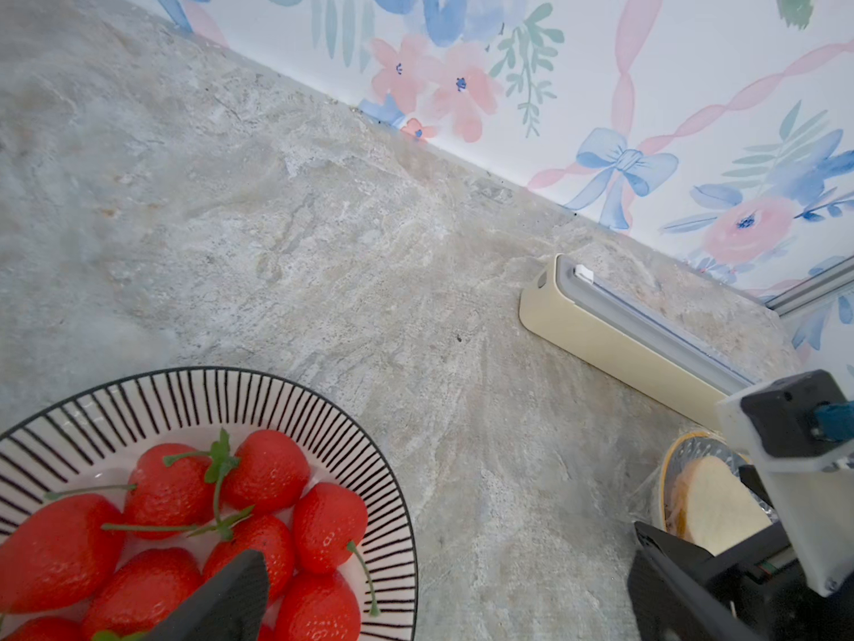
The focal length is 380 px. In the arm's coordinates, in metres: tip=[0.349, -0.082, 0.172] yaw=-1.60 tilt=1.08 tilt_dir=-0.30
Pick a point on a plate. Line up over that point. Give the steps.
Plate: at (79, 445)
Where the gripper would land: (341, 579)
Error right in the image ≈ -0.124 m
Error up in the image ≈ 0.049 m
Image right, in the arm's axes = (cos(yaw), sin(yaw)) = (cos(-1.60), sin(-1.60)) = (-0.029, -1.000)
Image up, in the arm's axes = (-sin(yaw), cos(yaw)) = (1.000, -0.029)
Move = error right * image right + error up * image up = -0.124 * (-0.029, -1.000) + 0.049 * (1.000, -0.029) = (0.053, 0.123) m
Target = tip + move = (0.349, -0.082) + (0.053, 0.123) = (0.402, 0.041) m
Distance to move = sqrt(0.053^2 + 0.123^2) = 0.134 m
Lined up to begin with (within 0.02 m)? 0.134 >= 0.02, so no
